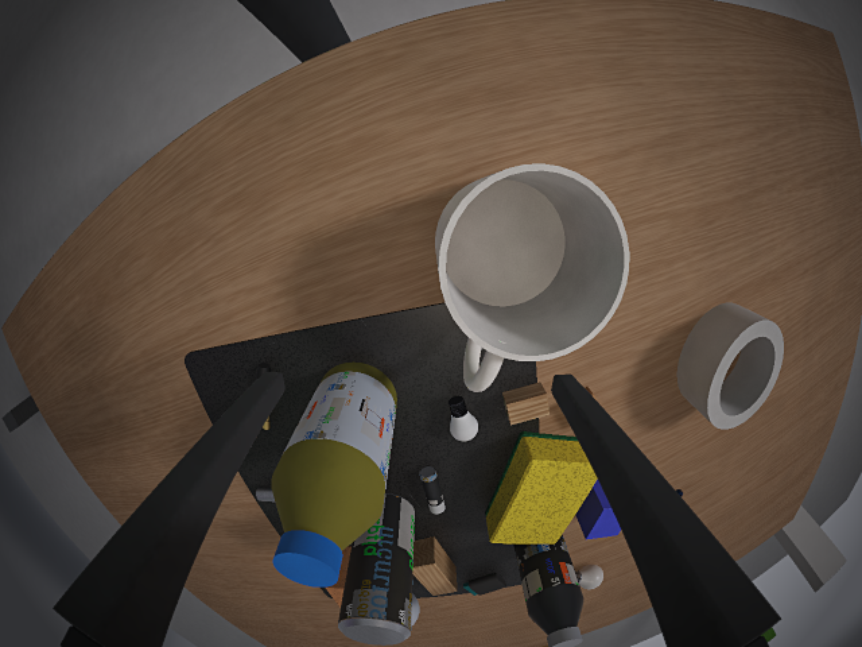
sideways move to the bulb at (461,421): 3 centimeters right.
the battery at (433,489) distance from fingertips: 20 centimeters.
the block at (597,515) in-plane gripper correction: 16 centimeters right, 20 centimeters down.
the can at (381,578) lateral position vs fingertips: 3 centimeters left.
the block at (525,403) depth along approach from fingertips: 10 centimeters.
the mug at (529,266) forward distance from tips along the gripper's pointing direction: 12 centimeters.
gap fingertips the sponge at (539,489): 19 centimeters.
